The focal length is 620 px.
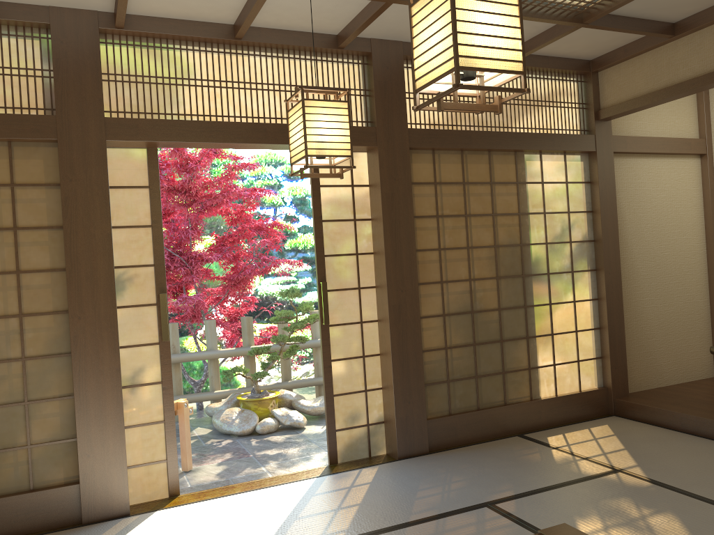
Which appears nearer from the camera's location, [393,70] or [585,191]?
[393,70]

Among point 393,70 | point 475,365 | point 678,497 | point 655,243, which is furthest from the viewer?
point 655,243

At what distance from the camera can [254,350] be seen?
621 cm

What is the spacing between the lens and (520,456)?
14.0 feet

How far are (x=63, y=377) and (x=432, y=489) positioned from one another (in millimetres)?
2292

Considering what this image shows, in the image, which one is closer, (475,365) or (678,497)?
(678,497)

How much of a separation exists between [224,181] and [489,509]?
14.5 ft

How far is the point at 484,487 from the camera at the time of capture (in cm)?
373

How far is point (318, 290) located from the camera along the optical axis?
4375 mm

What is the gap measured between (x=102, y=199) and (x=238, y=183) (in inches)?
271

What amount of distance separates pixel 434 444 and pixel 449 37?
3530mm

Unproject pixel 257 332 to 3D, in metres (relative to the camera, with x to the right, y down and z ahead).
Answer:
(-1.69, 1.11, 10.50)

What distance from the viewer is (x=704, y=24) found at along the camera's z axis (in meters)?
4.25

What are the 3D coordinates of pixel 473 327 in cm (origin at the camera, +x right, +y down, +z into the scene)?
(90, 46, 476)

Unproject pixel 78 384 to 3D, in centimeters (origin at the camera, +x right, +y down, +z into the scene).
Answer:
(-161, 68, 357)

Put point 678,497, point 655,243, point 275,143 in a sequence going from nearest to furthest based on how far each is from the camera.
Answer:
point 678,497 < point 275,143 < point 655,243

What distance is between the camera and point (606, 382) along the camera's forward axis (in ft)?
17.2

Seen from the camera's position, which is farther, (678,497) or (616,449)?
(616,449)

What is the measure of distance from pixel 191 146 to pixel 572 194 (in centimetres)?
314

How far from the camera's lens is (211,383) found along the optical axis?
661 centimetres

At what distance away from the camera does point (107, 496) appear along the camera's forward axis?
3611 mm

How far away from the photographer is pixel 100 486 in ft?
11.8

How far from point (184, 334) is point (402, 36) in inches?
276
